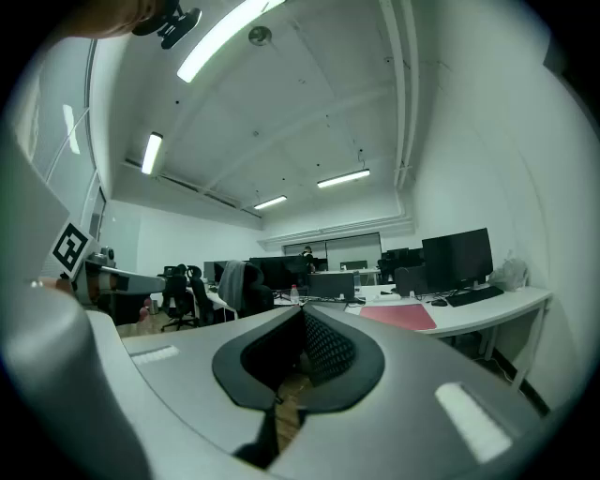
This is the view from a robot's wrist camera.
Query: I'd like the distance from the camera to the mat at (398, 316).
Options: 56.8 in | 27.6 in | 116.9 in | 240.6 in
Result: 27.6 in
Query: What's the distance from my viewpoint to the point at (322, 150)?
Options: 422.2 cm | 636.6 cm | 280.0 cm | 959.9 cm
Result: 280.0 cm
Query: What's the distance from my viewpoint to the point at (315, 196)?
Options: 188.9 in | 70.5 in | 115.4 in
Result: 188.9 in
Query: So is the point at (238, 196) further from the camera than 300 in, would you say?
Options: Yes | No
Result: No
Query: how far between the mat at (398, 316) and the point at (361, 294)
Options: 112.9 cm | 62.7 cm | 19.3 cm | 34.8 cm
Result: 62.7 cm
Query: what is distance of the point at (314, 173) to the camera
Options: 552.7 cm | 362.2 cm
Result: 362.2 cm
